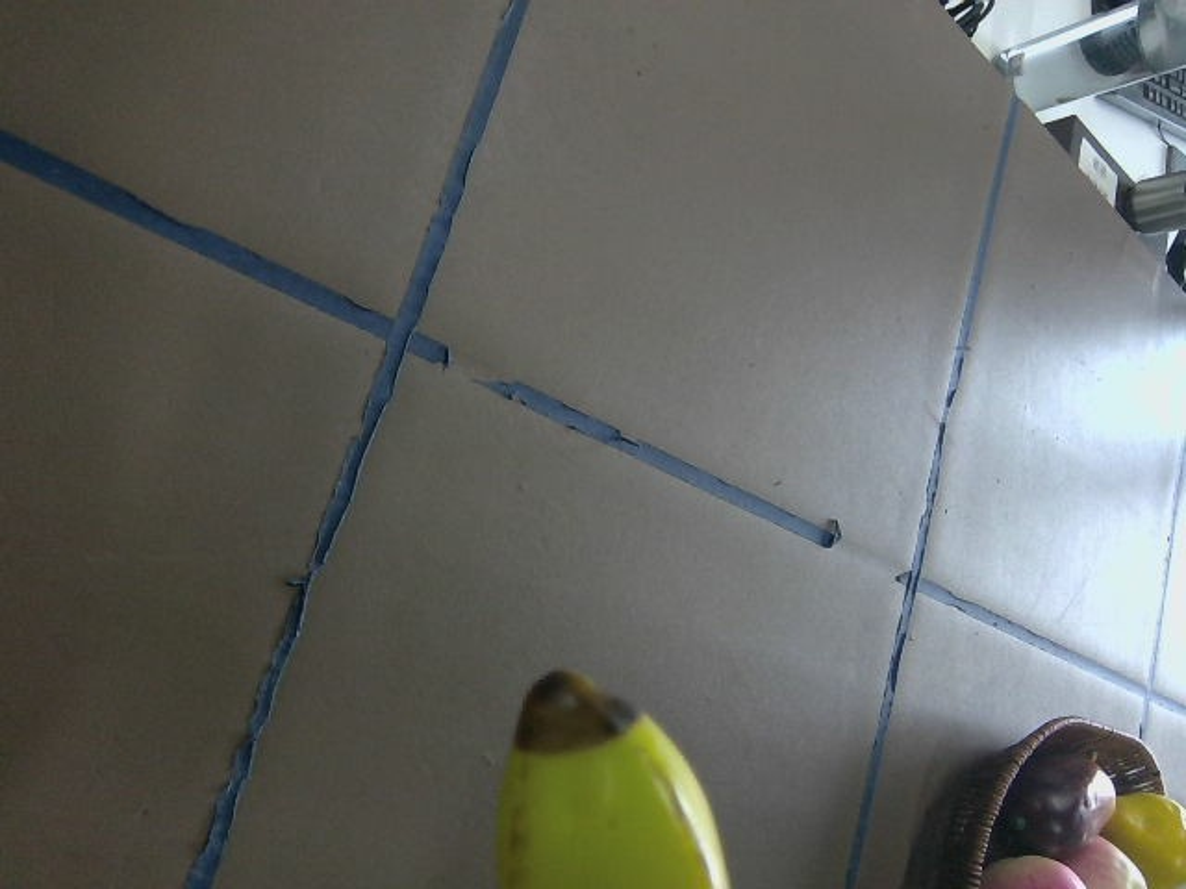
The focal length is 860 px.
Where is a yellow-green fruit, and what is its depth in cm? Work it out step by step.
Pixel: (603, 810)
Edge pixels: (504, 780), (695, 780)
Span in the image = 695 - 504 = 191 px
Real span ≈ 3.0 cm
Distance = focal length * real span / span in the image = 860 * 3.0 / 191 = 13.5 cm
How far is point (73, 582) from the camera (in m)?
0.30
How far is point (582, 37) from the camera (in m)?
0.43
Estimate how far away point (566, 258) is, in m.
0.42
